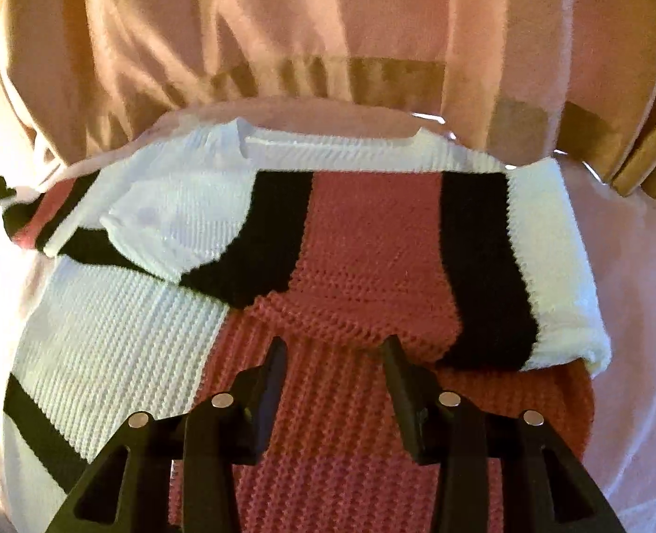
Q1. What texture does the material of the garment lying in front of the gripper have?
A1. A ribbed knit texture

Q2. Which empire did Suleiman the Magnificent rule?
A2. The Ottoman Empire

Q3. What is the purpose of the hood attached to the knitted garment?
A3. The garment has no hood.

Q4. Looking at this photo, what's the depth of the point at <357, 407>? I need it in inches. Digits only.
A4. 5.0

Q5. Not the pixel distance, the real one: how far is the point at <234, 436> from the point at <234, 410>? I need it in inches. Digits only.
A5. 0.3

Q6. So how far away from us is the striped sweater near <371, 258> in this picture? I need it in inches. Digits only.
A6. 7.0

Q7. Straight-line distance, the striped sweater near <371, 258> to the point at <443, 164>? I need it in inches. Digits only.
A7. 4.9

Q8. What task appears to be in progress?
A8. A knitted garment appears to be in the process of being folded or arranged.

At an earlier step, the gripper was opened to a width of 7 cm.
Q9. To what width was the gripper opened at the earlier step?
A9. The gripper was opened to a width of 7 cm.

